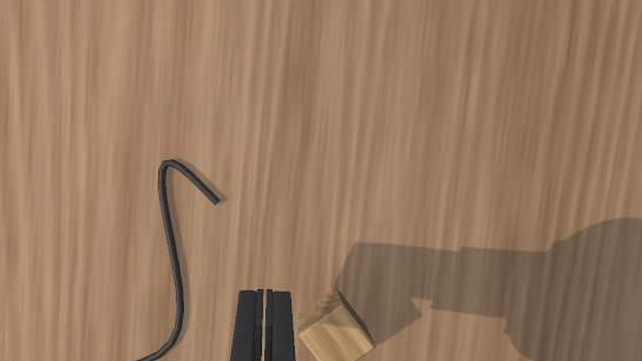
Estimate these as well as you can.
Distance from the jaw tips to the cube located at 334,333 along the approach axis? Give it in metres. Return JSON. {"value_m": 0.005}
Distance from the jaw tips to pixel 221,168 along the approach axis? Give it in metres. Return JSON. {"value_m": 0.056}
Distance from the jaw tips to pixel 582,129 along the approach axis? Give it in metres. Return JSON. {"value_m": 0.052}
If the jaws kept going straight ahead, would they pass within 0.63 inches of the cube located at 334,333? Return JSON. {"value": false}
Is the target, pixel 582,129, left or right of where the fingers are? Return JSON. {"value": "right"}
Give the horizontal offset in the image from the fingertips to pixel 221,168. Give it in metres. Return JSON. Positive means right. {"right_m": -0.022}
